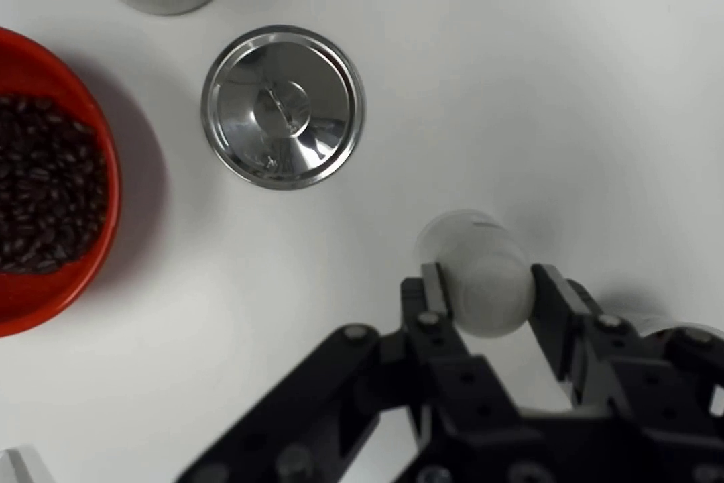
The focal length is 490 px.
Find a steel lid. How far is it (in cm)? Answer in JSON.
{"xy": [283, 102], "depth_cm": 30.2}
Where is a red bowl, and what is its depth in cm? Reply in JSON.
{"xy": [12, 300], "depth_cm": 28.6}
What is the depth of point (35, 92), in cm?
29.0
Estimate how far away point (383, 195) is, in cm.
31.0
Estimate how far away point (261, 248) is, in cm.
31.3
